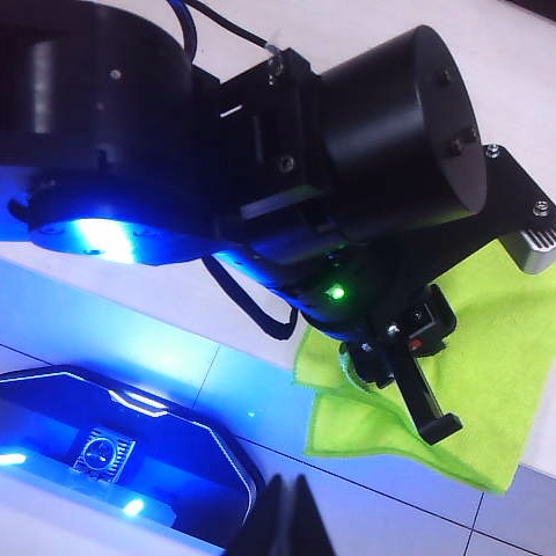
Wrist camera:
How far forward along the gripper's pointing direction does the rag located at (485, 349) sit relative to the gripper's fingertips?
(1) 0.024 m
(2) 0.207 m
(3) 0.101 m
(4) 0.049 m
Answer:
(2)
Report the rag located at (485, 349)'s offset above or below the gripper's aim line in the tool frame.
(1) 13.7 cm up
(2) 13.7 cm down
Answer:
(2)
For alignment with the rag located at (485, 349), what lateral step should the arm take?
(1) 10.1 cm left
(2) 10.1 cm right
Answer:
(2)
